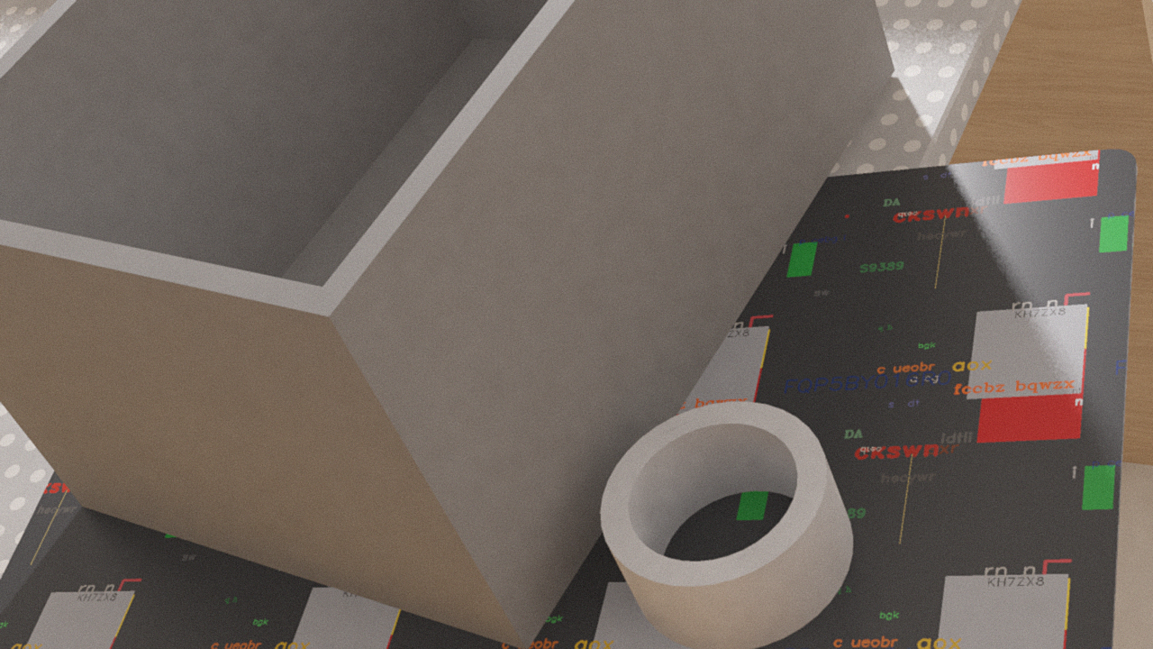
nearer item, point (444, 493) vs point (280, 561) = point (444, 493)
distance from point (1032, 78) to point (885, 3) (metres) = 0.300
point (839, 57) camera distance (metres) = 1.040
farthest of point (1049, 571) and point (1032, 78) = point (1032, 78)
sensor-to-point (885, 3) distance (metres) = 1.143
camera-to-point (332, 9) distance (metres) = 1.140
straight-line distance point (332, 9) to point (839, 57) (metres) = 0.297
straight-line distance point (280, 561) to point (1049, 571) (metres) = 0.370
